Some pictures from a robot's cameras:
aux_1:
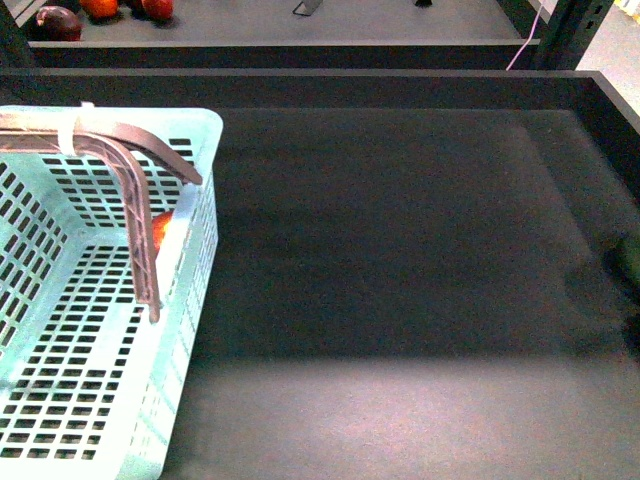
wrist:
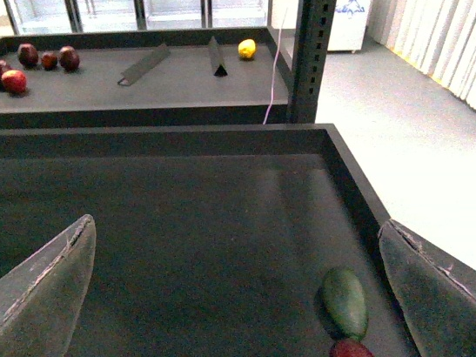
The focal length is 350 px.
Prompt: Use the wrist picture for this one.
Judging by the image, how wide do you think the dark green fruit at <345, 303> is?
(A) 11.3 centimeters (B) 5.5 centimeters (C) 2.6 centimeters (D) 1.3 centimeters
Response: B

